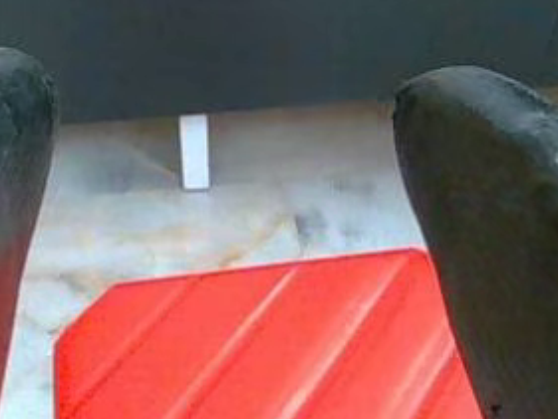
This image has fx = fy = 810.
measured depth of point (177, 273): 110.1 cm
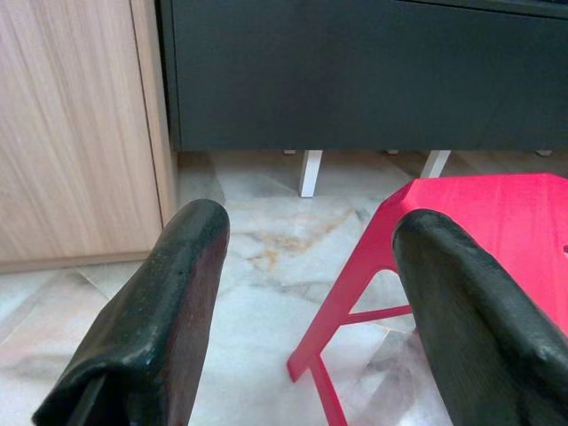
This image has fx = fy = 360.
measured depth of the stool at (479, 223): 34.1 cm
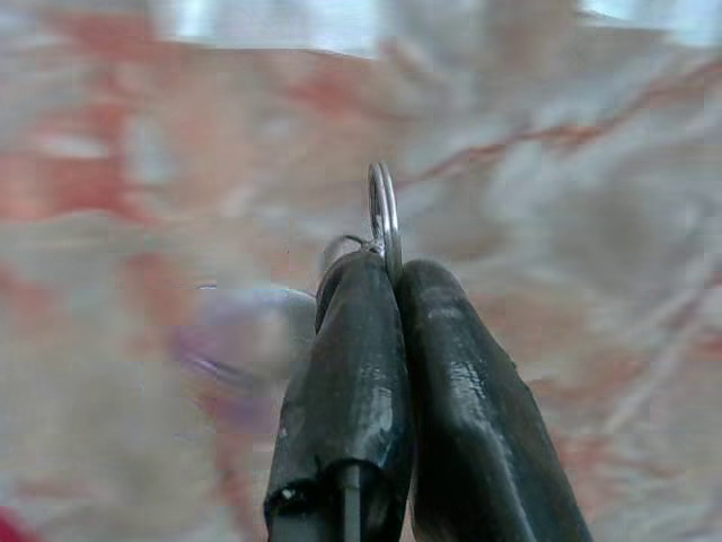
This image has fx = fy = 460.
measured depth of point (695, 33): 28.7 cm
